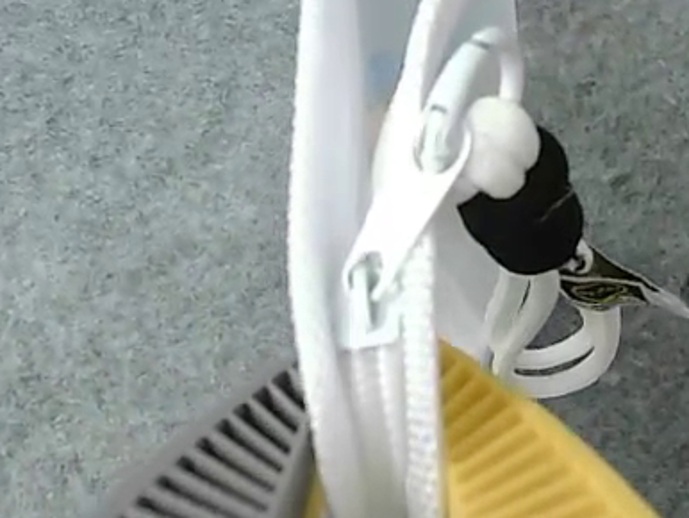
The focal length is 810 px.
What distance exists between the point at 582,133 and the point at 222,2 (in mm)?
172

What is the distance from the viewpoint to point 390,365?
10.2cm

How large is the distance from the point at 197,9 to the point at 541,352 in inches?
8.55

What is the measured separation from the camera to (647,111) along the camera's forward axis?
1.073 ft

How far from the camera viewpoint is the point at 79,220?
351 mm

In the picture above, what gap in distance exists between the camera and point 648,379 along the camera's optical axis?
11.79 inches

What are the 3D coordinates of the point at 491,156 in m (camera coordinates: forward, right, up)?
(0.110, 0.020, 0.014)

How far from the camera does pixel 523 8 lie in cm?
34.8

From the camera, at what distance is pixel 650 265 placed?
31.0 cm

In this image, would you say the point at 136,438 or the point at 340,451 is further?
the point at 136,438

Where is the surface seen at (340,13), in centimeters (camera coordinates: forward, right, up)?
(11.9, -0.1, 3.6)

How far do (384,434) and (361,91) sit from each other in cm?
4.8

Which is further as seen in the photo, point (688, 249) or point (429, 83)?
point (688, 249)

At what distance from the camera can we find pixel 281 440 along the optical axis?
10.0cm

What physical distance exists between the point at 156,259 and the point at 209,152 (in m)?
0.051

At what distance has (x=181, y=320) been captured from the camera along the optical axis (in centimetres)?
33.2

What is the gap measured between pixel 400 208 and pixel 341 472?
3.4cm

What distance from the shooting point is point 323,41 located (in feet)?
0.381

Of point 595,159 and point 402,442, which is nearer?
point 402,442

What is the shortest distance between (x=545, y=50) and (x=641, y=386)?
0.146 meters

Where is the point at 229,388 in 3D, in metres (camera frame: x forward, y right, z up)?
(0.322, -0.044, -0.050)
